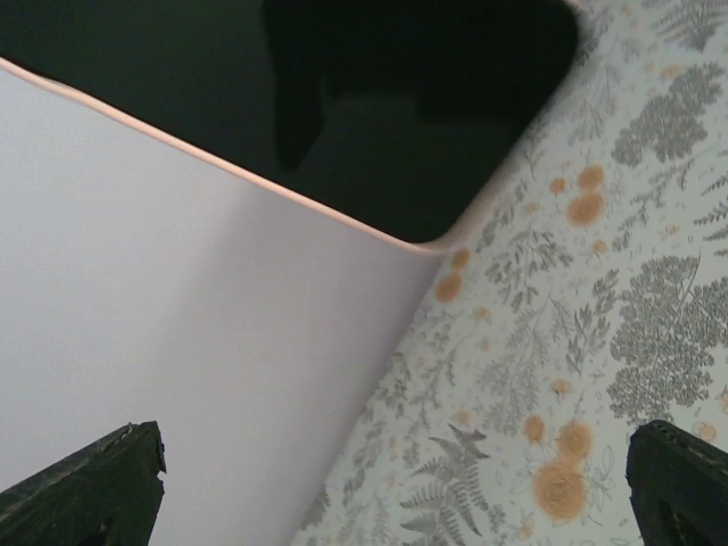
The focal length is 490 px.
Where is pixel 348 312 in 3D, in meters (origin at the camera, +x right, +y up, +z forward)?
(-0.018, -0.046, 0.582)

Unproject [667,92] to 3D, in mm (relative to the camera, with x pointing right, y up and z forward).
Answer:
(319, 190, 500)

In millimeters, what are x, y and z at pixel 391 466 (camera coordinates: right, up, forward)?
(31, -211, 535)

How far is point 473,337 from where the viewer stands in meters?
0.537

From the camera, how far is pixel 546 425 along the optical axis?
43.1 cm

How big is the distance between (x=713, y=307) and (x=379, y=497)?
370 mm

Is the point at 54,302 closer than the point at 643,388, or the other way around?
the point at 643,388

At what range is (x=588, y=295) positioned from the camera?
460 mm

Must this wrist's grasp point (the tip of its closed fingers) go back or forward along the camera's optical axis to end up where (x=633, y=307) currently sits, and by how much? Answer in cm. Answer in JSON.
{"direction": "forward", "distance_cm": 32.8}

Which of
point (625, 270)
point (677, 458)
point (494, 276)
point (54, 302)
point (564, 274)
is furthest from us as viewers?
point (494, 276)

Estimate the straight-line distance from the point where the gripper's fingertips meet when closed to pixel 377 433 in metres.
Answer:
0.502

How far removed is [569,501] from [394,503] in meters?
0.189

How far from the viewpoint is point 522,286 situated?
521 mm

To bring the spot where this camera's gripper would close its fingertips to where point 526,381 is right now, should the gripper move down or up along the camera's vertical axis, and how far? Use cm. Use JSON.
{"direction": "down", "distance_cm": 7.0}

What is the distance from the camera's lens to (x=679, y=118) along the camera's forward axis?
47.6 cm

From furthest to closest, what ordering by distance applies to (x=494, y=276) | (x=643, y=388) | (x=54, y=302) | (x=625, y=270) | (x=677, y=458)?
1. (x=494, y=276)
2. (x=625, y=270)
3. (x=54, y=302)
4. (x=643, y=388)
5. (x=677, y=458)

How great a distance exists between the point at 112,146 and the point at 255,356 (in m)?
0.243

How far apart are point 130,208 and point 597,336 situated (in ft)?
1.400

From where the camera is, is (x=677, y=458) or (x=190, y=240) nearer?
(x=677, y=458)

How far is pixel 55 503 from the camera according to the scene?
6.8 centimetres

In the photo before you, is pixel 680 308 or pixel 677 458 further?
pixel 680 308

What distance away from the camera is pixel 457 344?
54.9 cm

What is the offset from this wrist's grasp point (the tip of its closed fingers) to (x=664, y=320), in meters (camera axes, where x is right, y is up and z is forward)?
(0.245, -0.005, 0.303)

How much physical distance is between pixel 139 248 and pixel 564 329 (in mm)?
397

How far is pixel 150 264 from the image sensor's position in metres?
0.450

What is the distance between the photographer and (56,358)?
42.6 centimetres

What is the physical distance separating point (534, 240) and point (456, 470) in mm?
256
